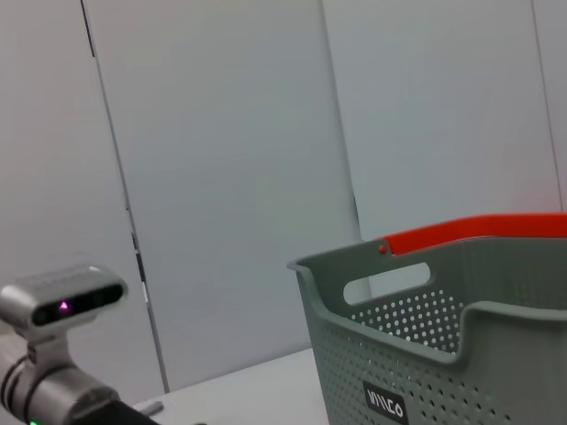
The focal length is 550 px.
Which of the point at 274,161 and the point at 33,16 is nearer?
the point at 33,16

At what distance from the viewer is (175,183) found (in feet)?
2.794

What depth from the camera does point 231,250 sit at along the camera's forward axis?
34.78 inches

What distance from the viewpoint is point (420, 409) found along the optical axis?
377 millimetres

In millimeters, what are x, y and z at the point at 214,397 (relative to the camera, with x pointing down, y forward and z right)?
(262, 790, -98)

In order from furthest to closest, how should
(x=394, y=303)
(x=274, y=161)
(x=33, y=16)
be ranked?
(x=274, y=161)
(x=33, y=16)
(x=394, y=303)

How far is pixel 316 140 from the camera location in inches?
36.60

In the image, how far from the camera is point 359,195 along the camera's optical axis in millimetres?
940

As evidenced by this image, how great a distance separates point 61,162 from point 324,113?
0.419 meters

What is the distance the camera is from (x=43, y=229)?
0.793 meters

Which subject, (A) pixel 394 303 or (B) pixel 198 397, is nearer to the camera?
(A) pixel 394 303

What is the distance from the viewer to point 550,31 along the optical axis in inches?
22.51

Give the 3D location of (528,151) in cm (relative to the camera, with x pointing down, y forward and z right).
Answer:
(-6.7, 62.0, 27.1)

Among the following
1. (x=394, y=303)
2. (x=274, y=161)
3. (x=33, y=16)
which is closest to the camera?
(x=394, y=303)

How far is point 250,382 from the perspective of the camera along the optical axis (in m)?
0.823

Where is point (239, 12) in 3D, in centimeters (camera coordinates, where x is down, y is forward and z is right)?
(-31.6, 88.2, -7.0)

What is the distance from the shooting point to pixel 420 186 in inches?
31.24

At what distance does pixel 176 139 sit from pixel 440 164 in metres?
0.391

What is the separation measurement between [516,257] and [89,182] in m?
0.579

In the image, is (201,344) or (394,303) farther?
(201,344)

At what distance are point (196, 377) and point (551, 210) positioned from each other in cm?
56.1

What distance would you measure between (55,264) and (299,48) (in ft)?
1.661

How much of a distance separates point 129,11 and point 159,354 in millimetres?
515
